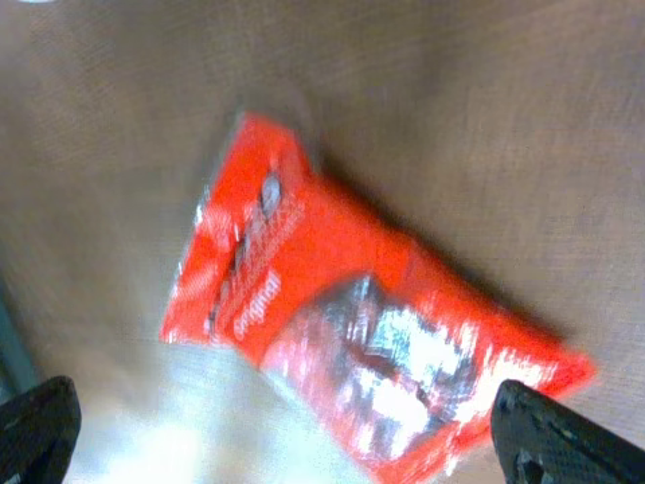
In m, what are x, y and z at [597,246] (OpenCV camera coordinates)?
(0.093, 0.002, 0.155)

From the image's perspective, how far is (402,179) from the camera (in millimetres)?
183

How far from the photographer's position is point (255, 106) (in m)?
0.209

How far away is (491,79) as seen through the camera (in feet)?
0.505

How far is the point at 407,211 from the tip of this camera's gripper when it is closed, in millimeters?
113

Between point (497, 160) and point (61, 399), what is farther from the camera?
point (497, 160)

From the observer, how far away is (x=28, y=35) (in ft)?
0.961

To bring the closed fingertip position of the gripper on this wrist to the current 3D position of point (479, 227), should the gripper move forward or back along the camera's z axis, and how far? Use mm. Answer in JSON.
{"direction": "forward", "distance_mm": 79}

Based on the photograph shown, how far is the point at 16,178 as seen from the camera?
38.2 centimetres

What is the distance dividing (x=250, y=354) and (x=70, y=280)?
23.3 centimetres

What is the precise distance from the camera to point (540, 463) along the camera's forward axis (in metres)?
0.082

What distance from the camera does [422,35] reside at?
16.0cm

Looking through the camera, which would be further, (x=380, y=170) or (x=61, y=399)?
(x=380, y=170)

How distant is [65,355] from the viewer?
0.467m

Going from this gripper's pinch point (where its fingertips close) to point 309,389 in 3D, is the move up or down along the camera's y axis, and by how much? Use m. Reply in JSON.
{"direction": "down", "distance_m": 0.049}

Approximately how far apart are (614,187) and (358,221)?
0.093 metres

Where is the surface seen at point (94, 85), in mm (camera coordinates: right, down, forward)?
(-149, -103, 271)

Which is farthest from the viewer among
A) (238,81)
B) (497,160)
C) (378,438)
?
(378,438)

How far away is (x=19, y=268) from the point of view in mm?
454

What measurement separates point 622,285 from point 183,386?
301 millimetres

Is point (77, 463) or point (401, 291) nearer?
point (401, 291)

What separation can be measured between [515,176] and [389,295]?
0.073m

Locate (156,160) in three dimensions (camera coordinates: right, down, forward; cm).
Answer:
(-10.4, -5.1, 26.3)

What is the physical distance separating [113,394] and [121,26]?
35.3cm

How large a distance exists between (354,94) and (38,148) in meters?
0.297

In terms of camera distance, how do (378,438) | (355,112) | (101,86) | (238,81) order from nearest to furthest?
(355,112)
(238,81)
(378,438)
(101,86)

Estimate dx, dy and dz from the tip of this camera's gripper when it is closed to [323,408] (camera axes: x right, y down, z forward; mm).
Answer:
(9, 60, 153)
